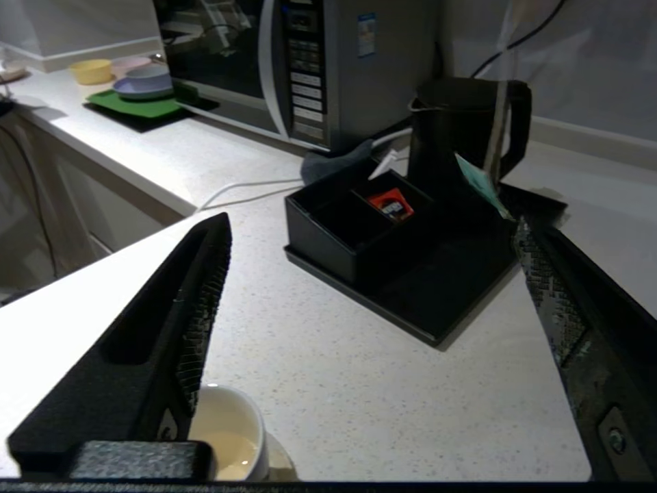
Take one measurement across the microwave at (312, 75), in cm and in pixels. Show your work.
True span ≈ 54.1 cm
Endpoints: (172, 75), (432, 75)
Span in pixels = 432 - 172 = 260 px
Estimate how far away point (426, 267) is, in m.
0.558
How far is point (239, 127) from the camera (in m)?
0.874
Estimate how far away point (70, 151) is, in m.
1.072
